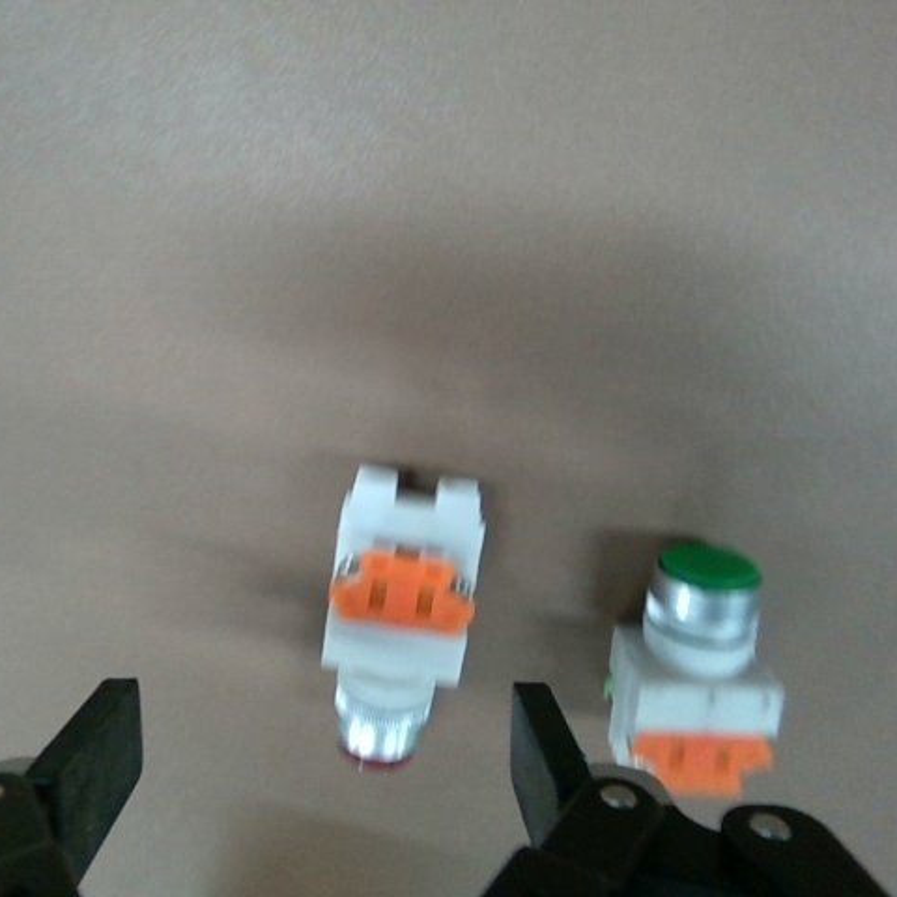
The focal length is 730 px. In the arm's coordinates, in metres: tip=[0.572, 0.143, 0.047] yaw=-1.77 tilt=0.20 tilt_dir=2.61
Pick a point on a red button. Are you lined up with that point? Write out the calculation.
Red button: pixel (402, 608)
Where the gripper would land: (338, 663)
Offset right in the image ≈ 0.017 m
Offset up in the image ≈ 0.017 m
Image right, in the arm's axes = (cos(yaw), sin(yaw)) = (cos(-1.77), sin(-1.77)) = (-0.198, -0.980)
Image up, in the arm's axes = (-sin(yaw), cos(yaw)) = (0.980, -0.198)
Move = offset right × image right + offset up × image up = 0.017 × (-0.198, -0.980) + 0.017 × (0.980, -0.198) = (0.013, -0.020) m
Goal = tip + move = (0.572, 0.143) + (0.013, -0.020) = (0.585, 0.123) m
Distance to move = √(0.013² + (-0.020)²) = 0.024 m
Lined up (within 0.02 m)? 0.024 ≥ 0.02, so no
